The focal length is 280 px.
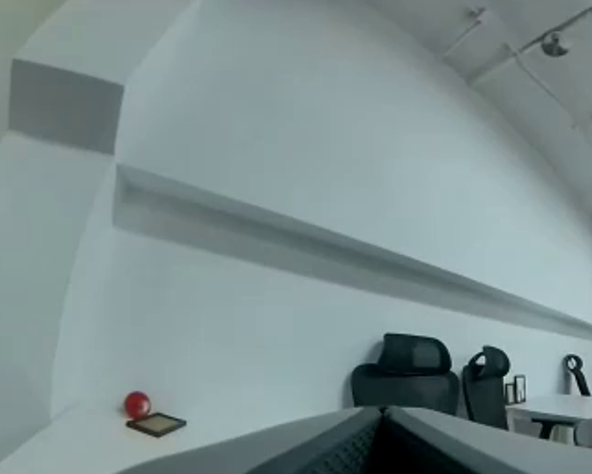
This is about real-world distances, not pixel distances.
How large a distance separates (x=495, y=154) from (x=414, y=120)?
88.3 cm

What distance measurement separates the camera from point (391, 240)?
1108mm

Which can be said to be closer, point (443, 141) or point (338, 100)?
point (338, 100)

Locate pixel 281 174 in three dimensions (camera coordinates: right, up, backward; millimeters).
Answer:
(-54, 216, -993)

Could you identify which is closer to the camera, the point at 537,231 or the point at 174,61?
the point at 174,61

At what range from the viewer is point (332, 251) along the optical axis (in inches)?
46.02

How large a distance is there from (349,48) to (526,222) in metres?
1.755

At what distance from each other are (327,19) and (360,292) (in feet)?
4.566

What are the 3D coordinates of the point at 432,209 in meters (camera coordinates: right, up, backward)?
(0.657, 0.152, -1.258)

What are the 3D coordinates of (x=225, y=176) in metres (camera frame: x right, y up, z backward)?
(-0.225, 0.193, -0.923)

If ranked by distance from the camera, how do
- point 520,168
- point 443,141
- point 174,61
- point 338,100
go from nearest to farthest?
point 174,61
point 338,100
point 443,141
point 520,168

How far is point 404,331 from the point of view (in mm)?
1217

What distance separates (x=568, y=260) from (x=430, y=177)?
220.1cm

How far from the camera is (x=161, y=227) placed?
3.130ft

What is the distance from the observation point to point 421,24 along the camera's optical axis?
1657mm

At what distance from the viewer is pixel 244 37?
106.6 cm

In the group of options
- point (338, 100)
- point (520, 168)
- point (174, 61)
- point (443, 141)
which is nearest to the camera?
point (174, 61)

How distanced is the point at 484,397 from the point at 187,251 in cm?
155.4

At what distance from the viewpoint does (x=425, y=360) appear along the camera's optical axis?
106.1cm

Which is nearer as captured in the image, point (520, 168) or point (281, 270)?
point (281, 270)

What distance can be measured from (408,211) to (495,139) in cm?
132.7

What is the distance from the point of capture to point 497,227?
1.476 meters

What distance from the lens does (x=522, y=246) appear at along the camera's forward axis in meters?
1.567
